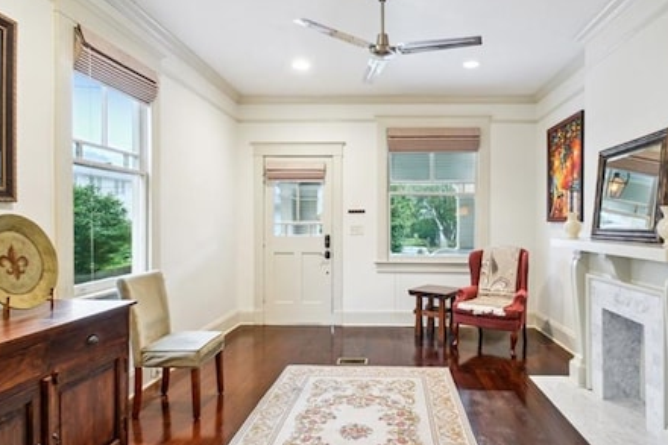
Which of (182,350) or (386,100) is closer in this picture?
(182,350)

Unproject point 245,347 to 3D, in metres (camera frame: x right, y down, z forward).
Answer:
(-0.88, 1.29, 4.51)

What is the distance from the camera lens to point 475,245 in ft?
16.4

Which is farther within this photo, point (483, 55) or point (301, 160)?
point (301, 160)

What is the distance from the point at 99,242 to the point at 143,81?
4.04 feet

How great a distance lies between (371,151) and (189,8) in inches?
102

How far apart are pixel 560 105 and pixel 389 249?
8.36 ft

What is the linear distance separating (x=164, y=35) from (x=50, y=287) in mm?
2332

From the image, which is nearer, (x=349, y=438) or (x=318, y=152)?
(x=349, y=438)

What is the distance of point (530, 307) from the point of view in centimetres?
489

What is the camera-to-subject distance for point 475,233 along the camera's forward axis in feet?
16.4

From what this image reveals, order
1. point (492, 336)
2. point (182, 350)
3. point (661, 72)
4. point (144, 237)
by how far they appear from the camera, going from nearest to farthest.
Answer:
point (661, 72) < point (182, 350) < point (144, 237) < point (492, 336)

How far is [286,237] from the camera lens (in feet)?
17.7

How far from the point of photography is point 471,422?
262 centimetres

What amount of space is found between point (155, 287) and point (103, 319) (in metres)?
1.04

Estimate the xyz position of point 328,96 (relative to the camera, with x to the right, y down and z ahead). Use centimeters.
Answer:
(-3, -156, 525)

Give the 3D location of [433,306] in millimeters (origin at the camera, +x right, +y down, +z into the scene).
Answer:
(1160, 957, 4694)

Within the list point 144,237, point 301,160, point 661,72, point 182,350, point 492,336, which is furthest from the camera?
point 301,160

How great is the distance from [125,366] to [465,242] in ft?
12.8

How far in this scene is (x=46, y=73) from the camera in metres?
2.53

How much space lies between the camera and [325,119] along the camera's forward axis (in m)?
5.29

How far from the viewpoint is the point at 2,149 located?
2.26 metres

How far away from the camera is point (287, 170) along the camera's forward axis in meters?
5.34
